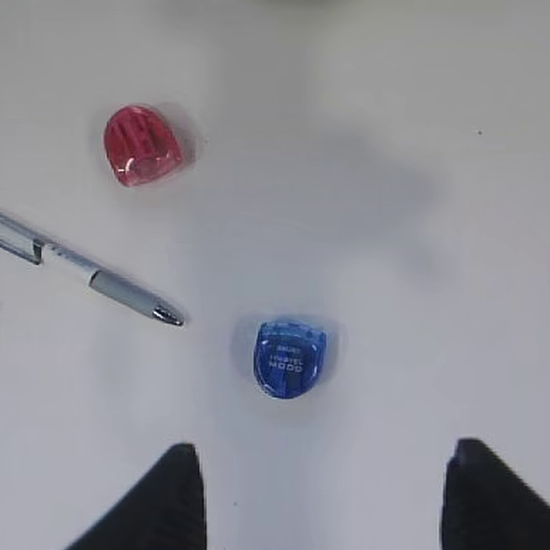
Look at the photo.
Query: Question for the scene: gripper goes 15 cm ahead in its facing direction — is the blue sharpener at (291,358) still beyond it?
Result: yes
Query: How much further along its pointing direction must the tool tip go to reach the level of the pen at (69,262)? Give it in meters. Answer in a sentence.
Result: Counting only the direction the gripper points, the pen at (69,262) is ahead of the jaw tips by 0.276 m.
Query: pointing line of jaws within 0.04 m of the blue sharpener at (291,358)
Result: no
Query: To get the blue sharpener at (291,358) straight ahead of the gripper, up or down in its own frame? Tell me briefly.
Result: Move the gripper down.
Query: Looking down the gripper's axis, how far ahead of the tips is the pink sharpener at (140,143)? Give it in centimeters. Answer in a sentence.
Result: The pink sharpener at (140,143) lies ahead of the gripper tips, along the gripper axis, by 29.4 cm.
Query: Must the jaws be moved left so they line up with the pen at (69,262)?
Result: yes
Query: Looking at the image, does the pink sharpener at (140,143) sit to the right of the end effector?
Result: no
